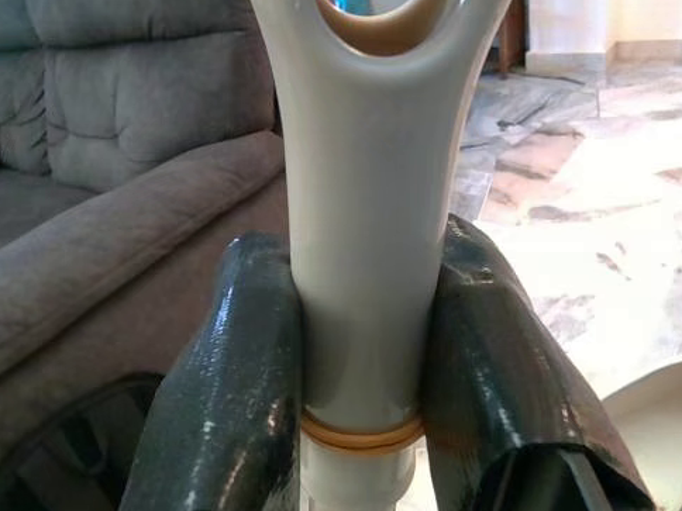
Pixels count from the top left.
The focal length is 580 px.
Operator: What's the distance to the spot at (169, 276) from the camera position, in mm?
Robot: 848 mm or so.
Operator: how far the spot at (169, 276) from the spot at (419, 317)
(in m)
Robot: Close to 0.815 m.
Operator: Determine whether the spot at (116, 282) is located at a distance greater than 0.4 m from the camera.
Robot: Yes.
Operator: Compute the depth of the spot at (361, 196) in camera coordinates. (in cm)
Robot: About 6.7 cm.
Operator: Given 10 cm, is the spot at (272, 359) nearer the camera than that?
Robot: Yes.
